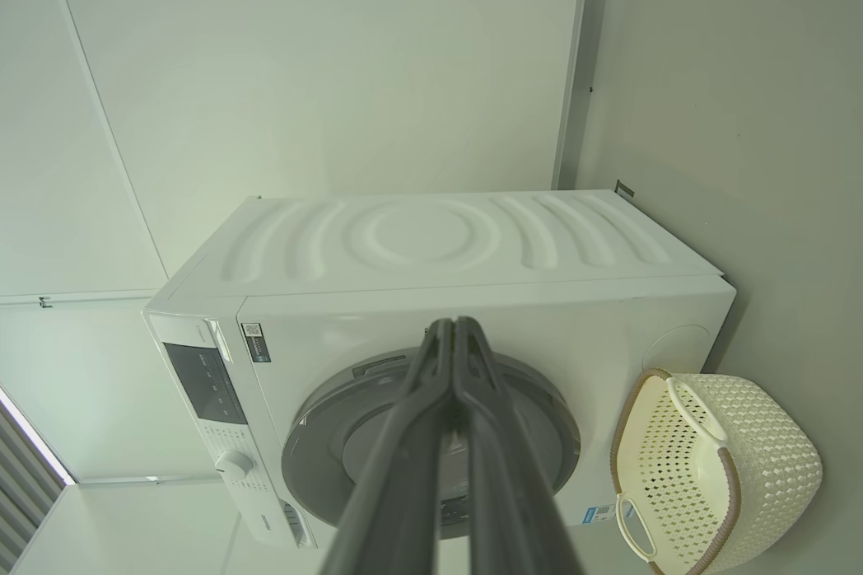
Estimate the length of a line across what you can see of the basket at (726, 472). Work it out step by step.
True size ~ 31.5 cm
Edges: (612, 472), (822, 472)
Size in the image = 822 - 612 = 210 px
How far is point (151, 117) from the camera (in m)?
0.958
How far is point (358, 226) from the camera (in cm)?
68.1
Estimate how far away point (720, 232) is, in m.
0.652
